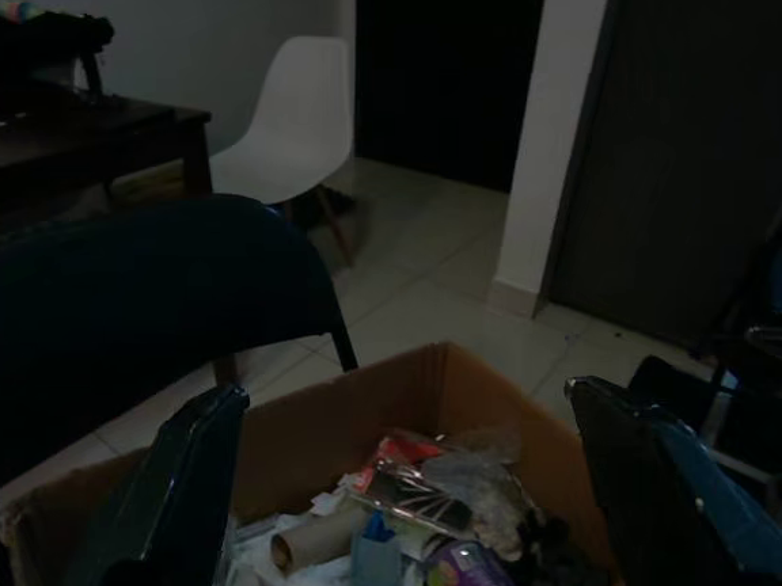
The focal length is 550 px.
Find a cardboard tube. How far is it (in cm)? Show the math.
Pixel: (318, 541)
Opposite edges: (272, 555), (362, 527)
Span in pixels = sqrt((362 - 272)^2 + (555 - 527)^2) = 94 px
Actual span: about 8.7 cm
Distance = focal length * actual span / span in pixels = 550 * 8.7 / 94 = 50.9 cm
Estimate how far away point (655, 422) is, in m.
0.082
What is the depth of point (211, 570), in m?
0.083
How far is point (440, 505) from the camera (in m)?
0.544
